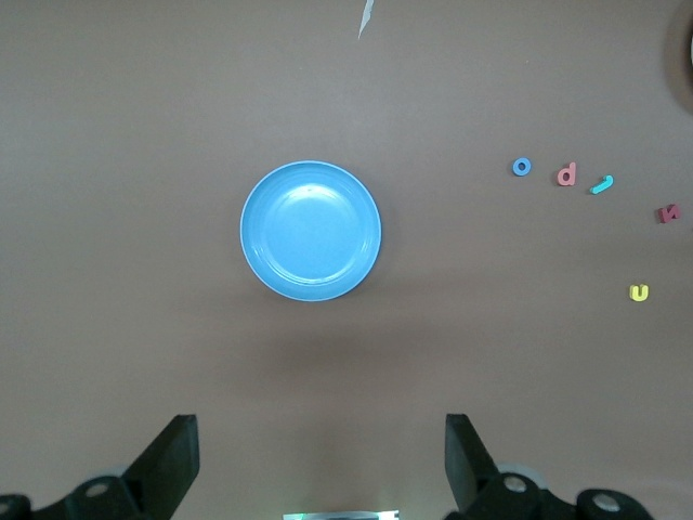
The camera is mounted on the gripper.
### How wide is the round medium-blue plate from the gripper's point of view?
198 mm

